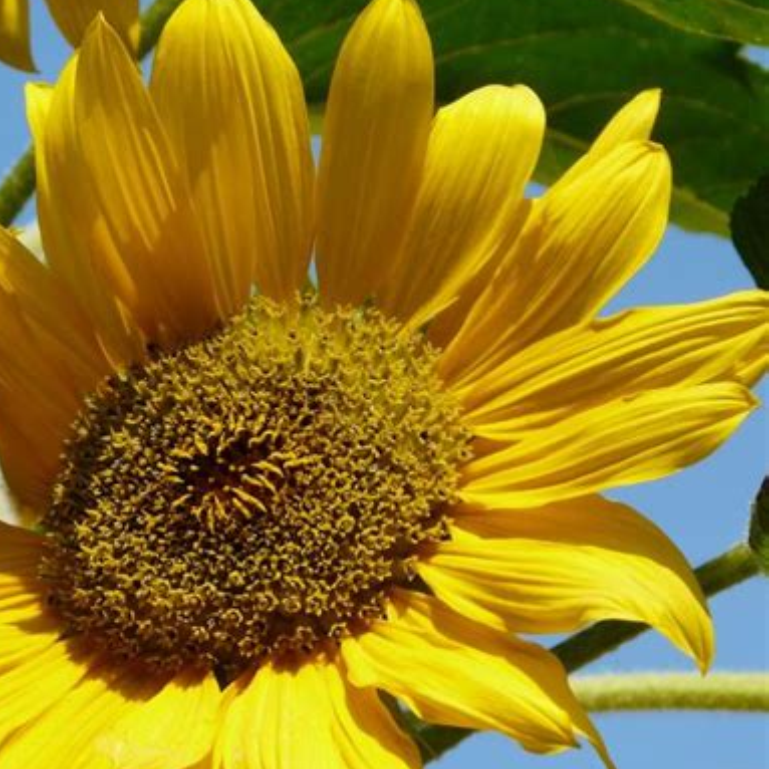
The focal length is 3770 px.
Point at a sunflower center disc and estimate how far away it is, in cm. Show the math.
Location: (251, 490)
Edge pixels: (55, 607), (436, 378)
Size in the image = √((436 - 55)² + (607 - 378)²) = 445 px
Physical size ≈ 8.3 cm
Depth = focal length · physical size / size in the image = 3770 · 8.3 / 445 = 70.3 cm
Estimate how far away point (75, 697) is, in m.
0.674
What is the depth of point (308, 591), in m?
0.684
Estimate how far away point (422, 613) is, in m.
0.673
